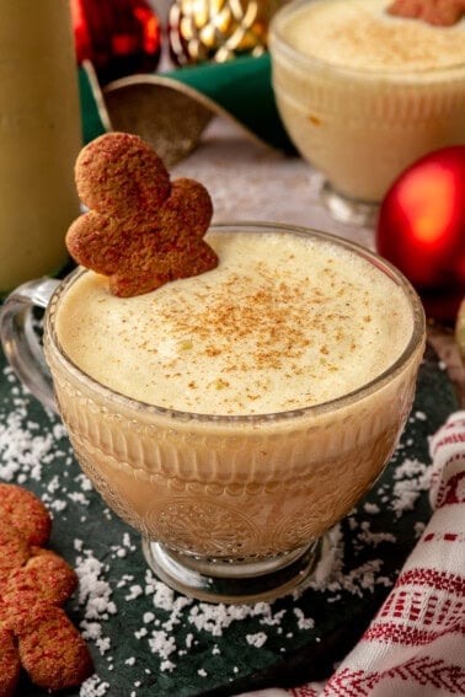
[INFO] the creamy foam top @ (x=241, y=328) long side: 8.7 centimetres
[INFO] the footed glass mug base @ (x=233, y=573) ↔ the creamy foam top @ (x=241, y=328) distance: 6.8 centimetres
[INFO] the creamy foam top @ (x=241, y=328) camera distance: 40.4 centimetres
